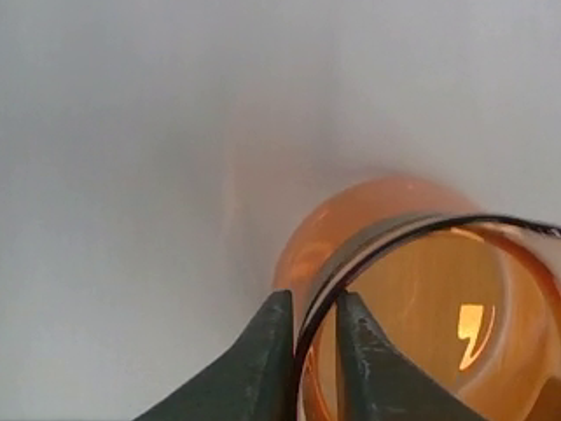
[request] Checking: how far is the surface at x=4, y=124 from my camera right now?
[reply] 25.2 centimetres.
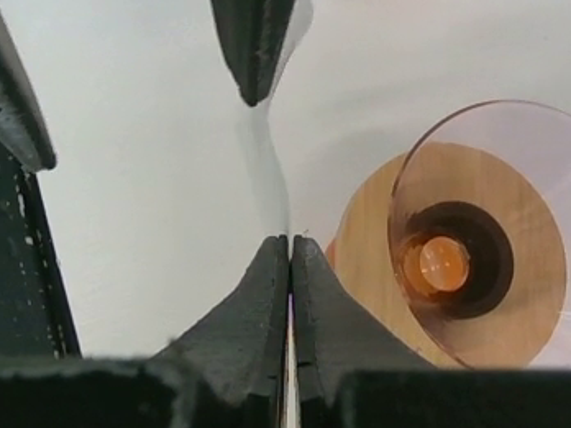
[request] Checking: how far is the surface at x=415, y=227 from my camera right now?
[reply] 32.6 centimetres.
